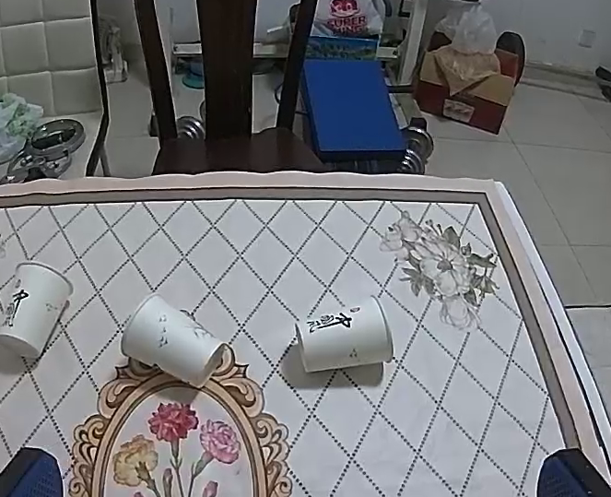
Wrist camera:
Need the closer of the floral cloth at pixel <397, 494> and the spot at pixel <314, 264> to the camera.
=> floral cloth at pixel <397, 494>
